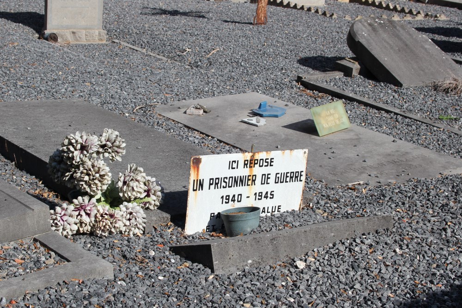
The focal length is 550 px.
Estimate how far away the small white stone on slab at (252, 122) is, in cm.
719.5
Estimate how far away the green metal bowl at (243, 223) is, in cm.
406.6
